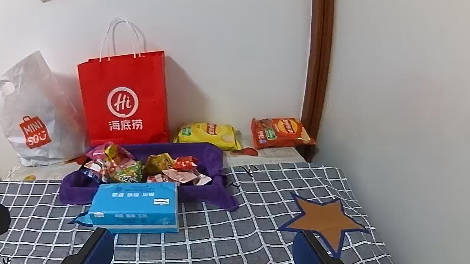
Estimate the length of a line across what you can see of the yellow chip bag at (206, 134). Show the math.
Real size ≈ 16.8 cm
Opposite edges: (178, 132), (236, 138)
Apparent size = √((236 - 178)² + (138 - 132)²) = 58 px
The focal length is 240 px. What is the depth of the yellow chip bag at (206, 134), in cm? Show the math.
Distance from the camera = focal length · real size / apparent size = 240 · 16.8 / 58 = 69.5 cm
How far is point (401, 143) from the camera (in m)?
0.394
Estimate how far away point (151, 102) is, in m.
0.611
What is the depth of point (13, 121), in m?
0.534
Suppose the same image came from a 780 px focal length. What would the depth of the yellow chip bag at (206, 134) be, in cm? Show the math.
Distance from the camera = focal length · real size / apparent size = 780 · 16.8 / 58 = 225.9 cm
